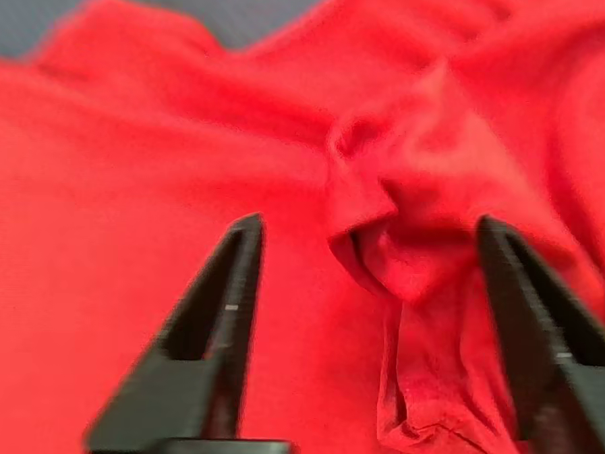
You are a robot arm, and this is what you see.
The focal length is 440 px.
Question: What is the Euclidean distance between the point at (27, 59) and the garment at (104, 255)? In cm, please. No need to be exact. Use a full sentence.
Answer: In the real scene, the point at (27, 59) and the garment at (104, 255) are separated by 15 cm, point to point.

Question: Estimate the distance that separates the point at (383, 425) and the point at (523, 338). In cm, please. No need to be exact. Use a full sentence.
Answer: The straight-line distance between the point at (383, 425) and the point at (523, 338) is 9 cm.

Question: What's the length of the vector from the point at (334, 77) to the point at (54, 234)? In cm, please. No need to be exact. Use a full sentence.
Answer: The distance from the point at (334, 77) to the point at (54, 234) is 17 cm.

Question: checking depth order, the point at (15, 371) or the point at (383, 425) nearer the camera? Use a full sentence.
Answer: Of the point at (383, 425) and the point at (15, 371), the one nearer the lens is the point at (383, 425).

